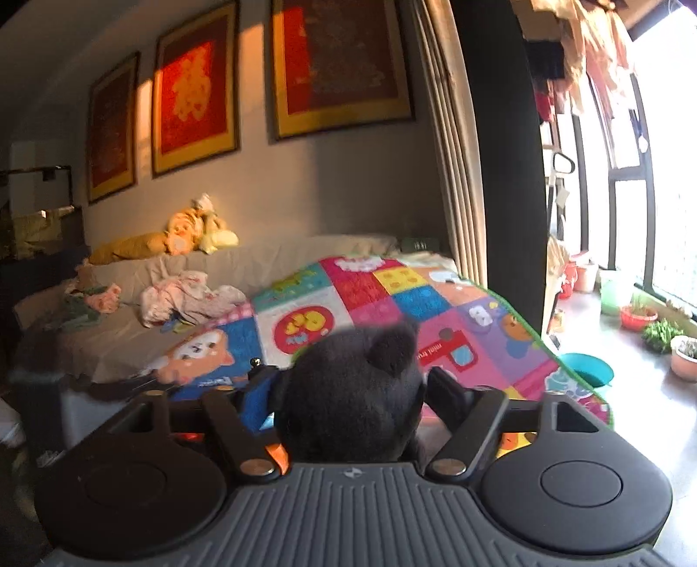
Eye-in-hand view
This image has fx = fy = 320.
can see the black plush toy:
Yes.
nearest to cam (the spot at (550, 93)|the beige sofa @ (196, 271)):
The beige sofa @ (196, 271).
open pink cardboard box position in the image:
No open pink cardboard box in this image.
